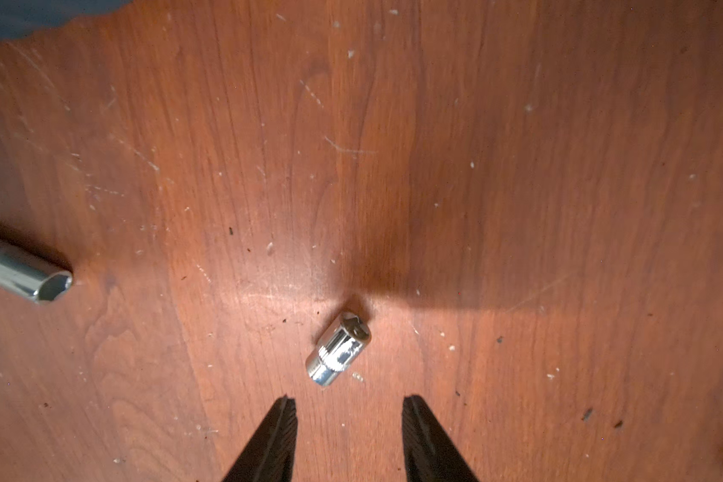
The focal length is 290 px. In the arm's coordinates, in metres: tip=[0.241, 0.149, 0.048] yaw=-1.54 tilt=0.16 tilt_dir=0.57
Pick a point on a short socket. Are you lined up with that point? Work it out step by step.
Short socket: at (346, 338)
Where the gripper would land: (364, 341)
Offset right in the picture ≈ -0.006 m
Offset up in the picture ≈ 0.012 m
Picture right, in the arm's axes = (cos(yaw), sin(yaw)) = (cos(-1.54), sin(-1.54)) = (0.031, -1.000)
Picture up, in the arm's axes = (-sin(yaw), cos(yaw)) = (1.000, 0.031)
Move = offset right · picture right + offset up · picture up = -0.006 · (0.031, -1.000) + 0.012 · (1.000, 0.031) = (0.012, 0.006) m
New position = tip + move = (0.241, 0.149) + (0.012, 0.006) = (0.253, 0.155) m
Length of the move = √(0.012² + 0.006²) = 0.013 m
Lined up (within 0.02 m)? 0.013 < 0.02, so yes
